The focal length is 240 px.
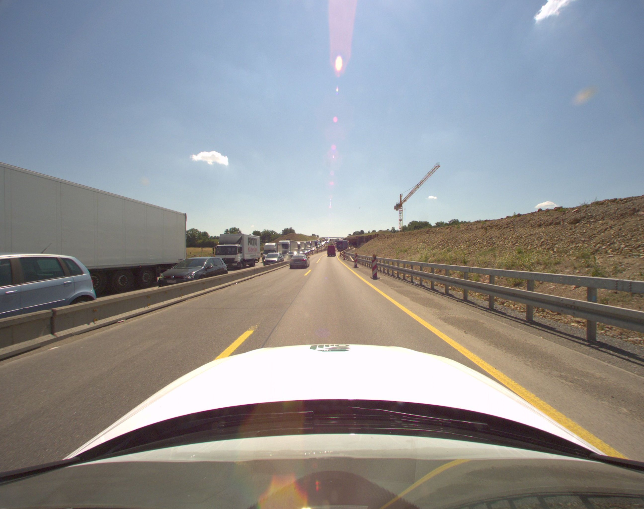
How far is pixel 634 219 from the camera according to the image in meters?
10.4

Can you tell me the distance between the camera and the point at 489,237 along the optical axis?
19.1 m

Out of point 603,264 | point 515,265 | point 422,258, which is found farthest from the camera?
point 422,258

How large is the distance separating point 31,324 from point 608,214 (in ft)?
67.7

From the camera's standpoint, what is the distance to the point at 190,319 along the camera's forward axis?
5.78m

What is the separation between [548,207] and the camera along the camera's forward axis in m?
17.0

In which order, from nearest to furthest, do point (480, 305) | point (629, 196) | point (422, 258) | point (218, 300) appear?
point (480, 305) < point (218, 300) < point (629, 196) < point (422, 258)

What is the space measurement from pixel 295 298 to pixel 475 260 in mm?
14067

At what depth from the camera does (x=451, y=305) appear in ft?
24.0

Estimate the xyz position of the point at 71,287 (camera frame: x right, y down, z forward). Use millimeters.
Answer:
(-5665, 754, 5355)

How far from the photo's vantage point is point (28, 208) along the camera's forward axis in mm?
6882

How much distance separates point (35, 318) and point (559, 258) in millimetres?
17419

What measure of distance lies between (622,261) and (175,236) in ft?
65.8

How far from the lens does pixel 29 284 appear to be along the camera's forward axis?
4.67 meters

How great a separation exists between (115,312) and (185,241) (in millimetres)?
9891

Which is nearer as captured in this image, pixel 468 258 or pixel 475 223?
pixel 468 258

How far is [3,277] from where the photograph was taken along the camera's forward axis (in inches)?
178

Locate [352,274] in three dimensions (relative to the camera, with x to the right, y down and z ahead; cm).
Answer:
(193, 156, 1812)

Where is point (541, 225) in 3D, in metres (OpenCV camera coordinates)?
(13.76, -1.78, 15.46)

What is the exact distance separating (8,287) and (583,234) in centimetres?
1977

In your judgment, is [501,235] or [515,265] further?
[501,235]

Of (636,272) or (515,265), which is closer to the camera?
(636,272)

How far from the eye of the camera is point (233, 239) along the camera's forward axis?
2427cm
